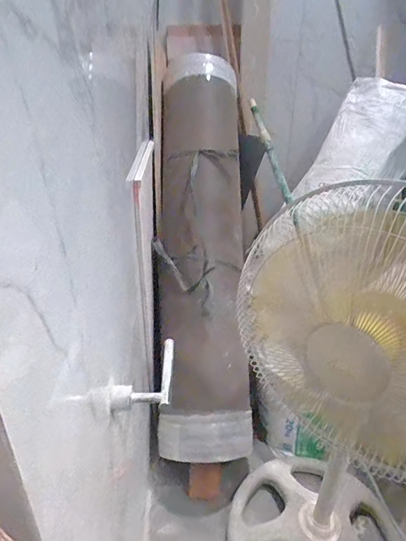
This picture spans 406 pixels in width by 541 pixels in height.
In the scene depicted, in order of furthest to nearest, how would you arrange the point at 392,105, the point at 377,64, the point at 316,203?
the point at 377,64
the point at 392,105
the point at 316,203

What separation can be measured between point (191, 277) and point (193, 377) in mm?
273

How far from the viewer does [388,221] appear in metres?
0.51

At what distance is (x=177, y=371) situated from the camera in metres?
1.04

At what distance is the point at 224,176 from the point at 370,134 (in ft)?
1.80

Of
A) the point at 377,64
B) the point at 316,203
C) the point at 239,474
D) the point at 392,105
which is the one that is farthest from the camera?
the point at 377,64

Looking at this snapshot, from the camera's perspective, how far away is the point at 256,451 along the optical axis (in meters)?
1.17

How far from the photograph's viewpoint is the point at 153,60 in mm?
1293

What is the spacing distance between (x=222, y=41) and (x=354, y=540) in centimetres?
156.0

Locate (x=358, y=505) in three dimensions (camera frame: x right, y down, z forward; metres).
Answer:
(0.408, 0.616, 1.004)

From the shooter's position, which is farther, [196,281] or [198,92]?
[198,92]

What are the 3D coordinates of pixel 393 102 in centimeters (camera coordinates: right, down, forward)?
(60.1, -52.9, 120.6)

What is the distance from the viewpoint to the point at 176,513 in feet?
3.16

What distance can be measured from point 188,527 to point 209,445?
194 millimetres

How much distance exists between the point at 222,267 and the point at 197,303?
120 mm

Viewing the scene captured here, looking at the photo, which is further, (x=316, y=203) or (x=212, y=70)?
(x=212, y=70)

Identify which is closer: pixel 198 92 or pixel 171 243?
pixel 171 243

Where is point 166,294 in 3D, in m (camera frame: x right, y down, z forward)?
(-0.107, 0.069, 1.112)

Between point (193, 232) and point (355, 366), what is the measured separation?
2.142 feet

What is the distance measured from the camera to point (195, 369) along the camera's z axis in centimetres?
104.2

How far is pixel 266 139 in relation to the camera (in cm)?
126.1

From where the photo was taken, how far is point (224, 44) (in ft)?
4.57

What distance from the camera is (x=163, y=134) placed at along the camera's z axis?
1271mm
